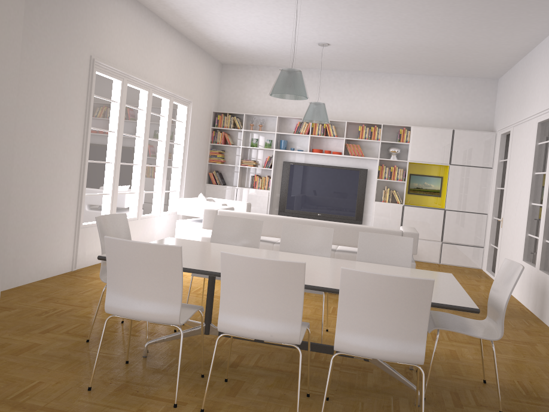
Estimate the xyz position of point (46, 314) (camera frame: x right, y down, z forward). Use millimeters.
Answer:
(-1923, 918, 4501)

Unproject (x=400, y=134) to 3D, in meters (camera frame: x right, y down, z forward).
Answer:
(2.35, -1.33, 9.89)

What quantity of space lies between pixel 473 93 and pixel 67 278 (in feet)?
25.6

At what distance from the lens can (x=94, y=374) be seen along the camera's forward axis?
3.39 m

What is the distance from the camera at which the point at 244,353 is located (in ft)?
13.3

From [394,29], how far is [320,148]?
3524 mm

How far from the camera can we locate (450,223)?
31.9 feet

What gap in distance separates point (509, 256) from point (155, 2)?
20.2 ft

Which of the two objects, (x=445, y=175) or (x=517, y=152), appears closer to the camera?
(x=517, y=152)

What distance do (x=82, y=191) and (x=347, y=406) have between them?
419cm

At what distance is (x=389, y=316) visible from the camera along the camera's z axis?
9.17 ft

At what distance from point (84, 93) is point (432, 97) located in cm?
661

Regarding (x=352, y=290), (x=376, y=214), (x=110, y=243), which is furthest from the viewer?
(x=376, y=214)

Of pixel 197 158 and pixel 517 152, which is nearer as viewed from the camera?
pixel 517 152

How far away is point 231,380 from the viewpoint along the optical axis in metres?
3.52

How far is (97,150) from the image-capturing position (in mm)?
6553

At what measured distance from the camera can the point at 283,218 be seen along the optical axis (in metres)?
6.44

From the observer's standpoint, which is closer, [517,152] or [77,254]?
[77,254]

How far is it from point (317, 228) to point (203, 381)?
1.91 m

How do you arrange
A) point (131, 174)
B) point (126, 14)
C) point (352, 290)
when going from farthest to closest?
point (131, 174)
point (126, 14)
point (352, 290)

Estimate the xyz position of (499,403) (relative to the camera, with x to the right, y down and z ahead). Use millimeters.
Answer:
(1416, 1243, 3407)

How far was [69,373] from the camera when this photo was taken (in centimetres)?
337

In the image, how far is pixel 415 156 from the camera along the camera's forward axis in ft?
32.1
